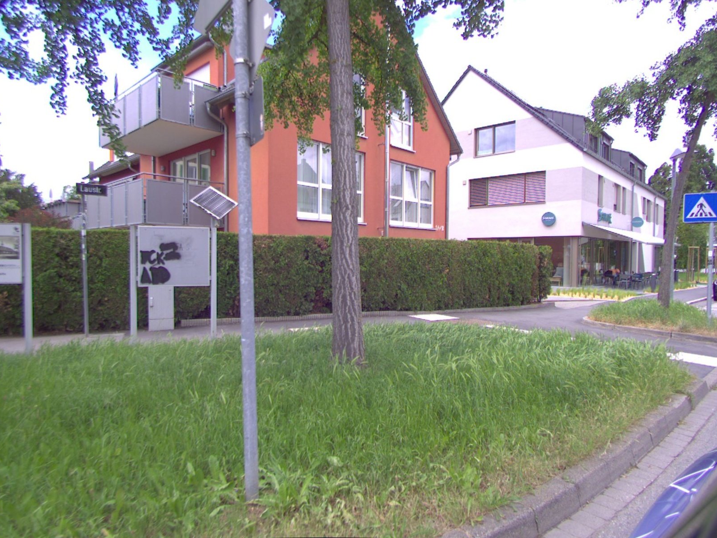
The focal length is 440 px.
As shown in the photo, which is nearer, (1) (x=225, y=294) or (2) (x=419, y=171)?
(1) (x=225, y=294)

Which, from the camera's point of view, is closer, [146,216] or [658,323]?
[658,323]

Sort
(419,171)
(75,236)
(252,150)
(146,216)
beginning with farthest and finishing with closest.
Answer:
(419,171) → (146,216) → (75,236) → (252,150)

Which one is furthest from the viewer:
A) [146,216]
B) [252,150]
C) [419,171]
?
[419,171]

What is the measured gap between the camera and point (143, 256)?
6065 millimetres

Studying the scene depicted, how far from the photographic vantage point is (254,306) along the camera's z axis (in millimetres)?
9473

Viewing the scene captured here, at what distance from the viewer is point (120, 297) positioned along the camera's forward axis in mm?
8333

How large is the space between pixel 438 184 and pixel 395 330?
12196mm

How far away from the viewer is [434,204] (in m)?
17.8

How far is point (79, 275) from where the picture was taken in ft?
26.4

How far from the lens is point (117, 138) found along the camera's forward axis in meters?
4.65

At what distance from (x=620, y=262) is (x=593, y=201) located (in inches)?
373

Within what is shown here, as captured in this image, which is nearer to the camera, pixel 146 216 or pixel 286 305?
pixel 286 305

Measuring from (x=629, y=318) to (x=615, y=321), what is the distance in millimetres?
299

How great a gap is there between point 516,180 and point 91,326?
23607 mm

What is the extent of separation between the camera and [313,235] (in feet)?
42.3

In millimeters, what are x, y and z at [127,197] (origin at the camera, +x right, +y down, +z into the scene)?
(-6403, -1905, 11914)

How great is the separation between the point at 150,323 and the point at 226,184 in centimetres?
560

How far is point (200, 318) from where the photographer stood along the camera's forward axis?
8.99 meters

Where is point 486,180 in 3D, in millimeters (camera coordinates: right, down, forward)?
(7693, -5113, 27429)

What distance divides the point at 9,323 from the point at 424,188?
14.0 metres

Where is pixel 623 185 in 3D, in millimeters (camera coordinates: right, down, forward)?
(17398, -5302, 30602)

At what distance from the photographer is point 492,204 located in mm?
26941
